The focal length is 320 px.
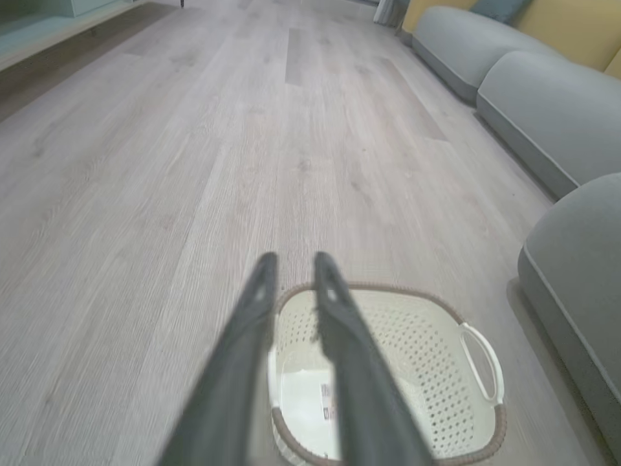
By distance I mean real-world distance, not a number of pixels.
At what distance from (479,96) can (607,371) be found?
154.6 centimetres

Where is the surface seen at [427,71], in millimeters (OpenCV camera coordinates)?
(841, -1162, 2237)

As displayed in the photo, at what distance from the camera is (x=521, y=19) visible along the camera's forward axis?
2.181 meters

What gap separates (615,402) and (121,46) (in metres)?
2.031

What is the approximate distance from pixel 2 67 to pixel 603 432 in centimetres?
154.8

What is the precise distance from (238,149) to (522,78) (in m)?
1.297

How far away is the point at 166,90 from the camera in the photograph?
119.7 cm

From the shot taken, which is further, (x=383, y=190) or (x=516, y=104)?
(x=516, y=104)

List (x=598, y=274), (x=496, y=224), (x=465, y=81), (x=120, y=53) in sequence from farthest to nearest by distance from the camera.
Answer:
(x=465, y=81) > (x=120, y=53) > (x=496, y=224) > (x=598, y=274)

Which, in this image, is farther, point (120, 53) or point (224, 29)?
point (224, 29)

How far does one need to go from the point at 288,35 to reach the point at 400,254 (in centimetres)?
207.1

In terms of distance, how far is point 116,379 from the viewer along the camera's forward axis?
47.9 cm

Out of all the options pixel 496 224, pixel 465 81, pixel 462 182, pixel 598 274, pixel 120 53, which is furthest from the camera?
pixel 465 81

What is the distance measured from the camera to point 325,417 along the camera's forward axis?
489 millimetres

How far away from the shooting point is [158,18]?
1.886 meters

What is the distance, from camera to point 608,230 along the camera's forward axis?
1.779ft

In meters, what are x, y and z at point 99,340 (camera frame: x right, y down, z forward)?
(-0.348, 0.178, 0.513)

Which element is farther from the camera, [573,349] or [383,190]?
[383,190]

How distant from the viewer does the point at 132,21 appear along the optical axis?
174.2 cm

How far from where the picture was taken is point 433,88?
1.931 m

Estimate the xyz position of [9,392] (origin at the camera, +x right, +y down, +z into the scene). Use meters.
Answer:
(-0.436, 0.232, 0.434)

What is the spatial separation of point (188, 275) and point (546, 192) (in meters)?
1.324

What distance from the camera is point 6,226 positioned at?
625 millimetres
